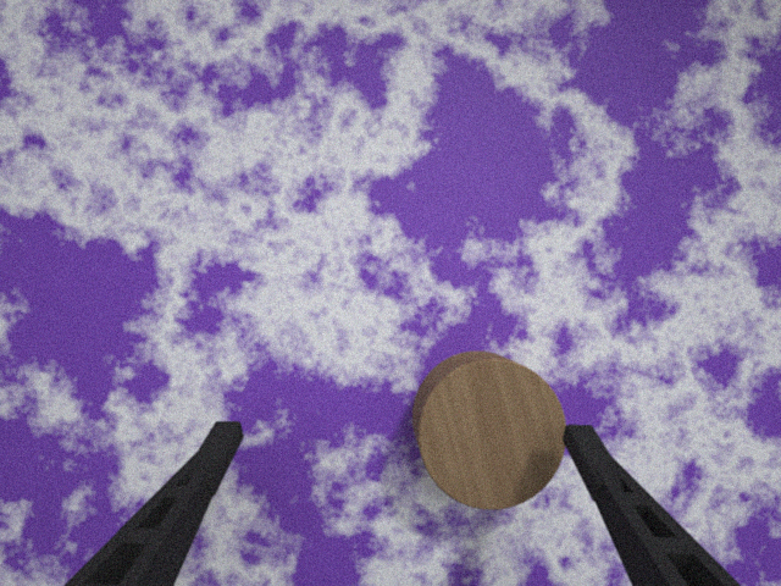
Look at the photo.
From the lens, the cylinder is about 12.6 centimeters away.
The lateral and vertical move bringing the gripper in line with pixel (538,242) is 5.3 centimeters right and 4.5 centimeters up.
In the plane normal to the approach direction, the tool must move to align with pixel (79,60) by 12.1 centimeters left and 10.8 centimeters up.
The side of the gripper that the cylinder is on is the right.
